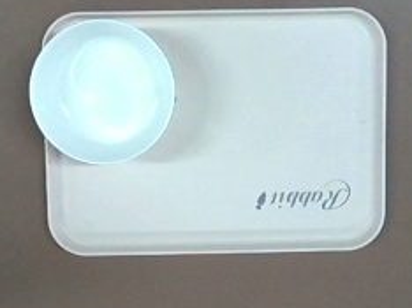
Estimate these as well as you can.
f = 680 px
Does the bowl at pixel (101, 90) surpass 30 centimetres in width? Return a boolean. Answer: False
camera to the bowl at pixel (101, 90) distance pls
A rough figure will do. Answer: Its depth is about 60 centimetres.
